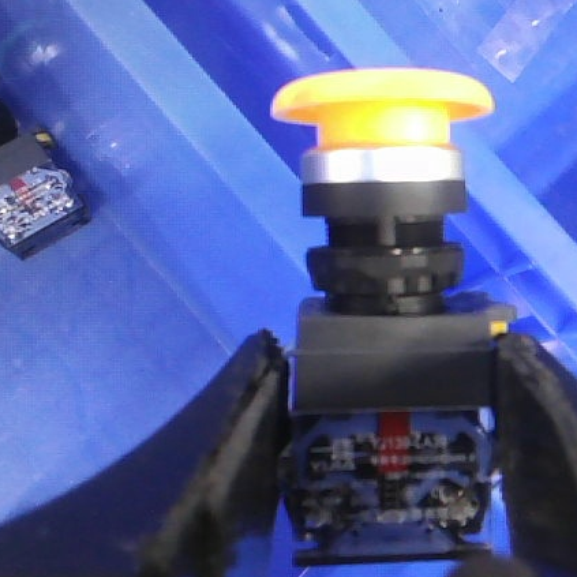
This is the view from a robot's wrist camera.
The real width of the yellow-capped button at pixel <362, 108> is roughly 1.2 cm.
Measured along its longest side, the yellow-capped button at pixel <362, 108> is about 3.6 cm.
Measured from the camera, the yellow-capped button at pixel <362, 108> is 10.5 cm away.
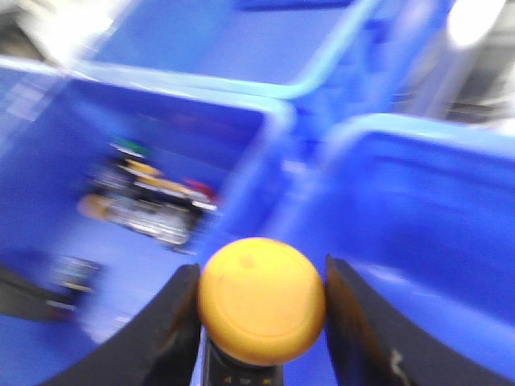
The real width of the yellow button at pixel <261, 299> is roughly 3.2 cm.
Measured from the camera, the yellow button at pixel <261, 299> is 9.9 cm away.
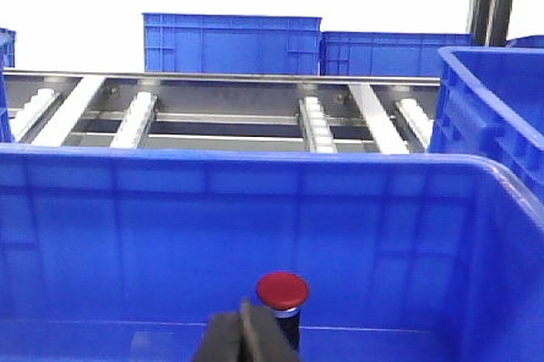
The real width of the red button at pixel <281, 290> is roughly 3.7 cm.
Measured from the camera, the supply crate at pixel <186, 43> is 142.9 cm away.
